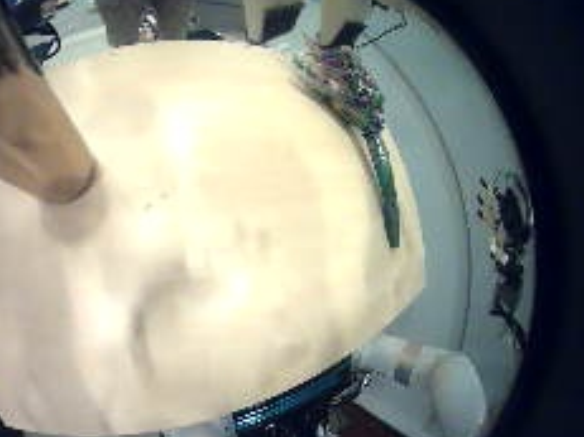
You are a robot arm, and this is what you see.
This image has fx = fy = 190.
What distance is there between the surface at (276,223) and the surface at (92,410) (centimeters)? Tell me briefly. Close to 41.1 centimetres.
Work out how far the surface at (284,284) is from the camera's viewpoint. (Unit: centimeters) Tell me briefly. It's about 29.2 centimetres away.
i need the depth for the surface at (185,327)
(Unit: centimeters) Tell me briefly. It's roughly 18.9 centimetres from the lens.
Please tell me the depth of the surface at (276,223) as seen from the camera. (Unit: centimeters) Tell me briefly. Maybe 30.5 centimetres.
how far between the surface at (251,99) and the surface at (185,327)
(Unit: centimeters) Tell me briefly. It comes to 40.8 centimetres.
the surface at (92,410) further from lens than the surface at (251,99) Nope.
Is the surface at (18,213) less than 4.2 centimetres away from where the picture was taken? Nope.
